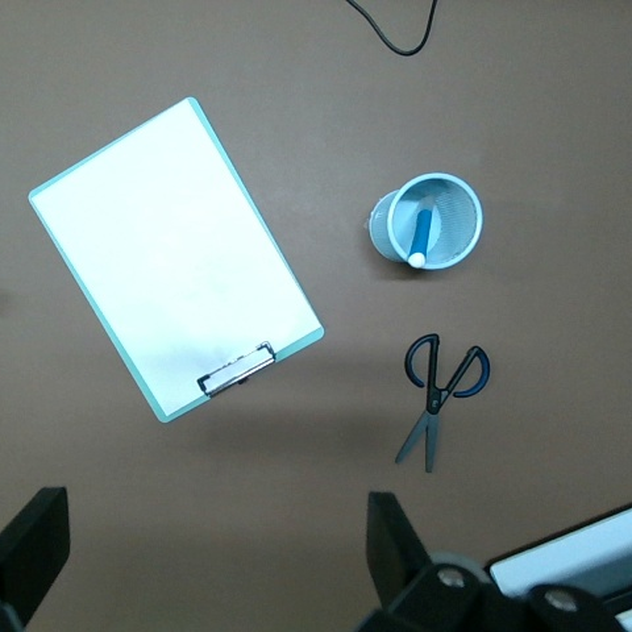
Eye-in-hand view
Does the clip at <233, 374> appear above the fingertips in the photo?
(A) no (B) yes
B
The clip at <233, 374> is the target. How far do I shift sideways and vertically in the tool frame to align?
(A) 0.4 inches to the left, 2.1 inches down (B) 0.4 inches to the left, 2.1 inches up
A
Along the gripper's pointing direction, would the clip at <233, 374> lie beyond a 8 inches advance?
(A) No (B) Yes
B
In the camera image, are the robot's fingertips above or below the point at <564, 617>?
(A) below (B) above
B
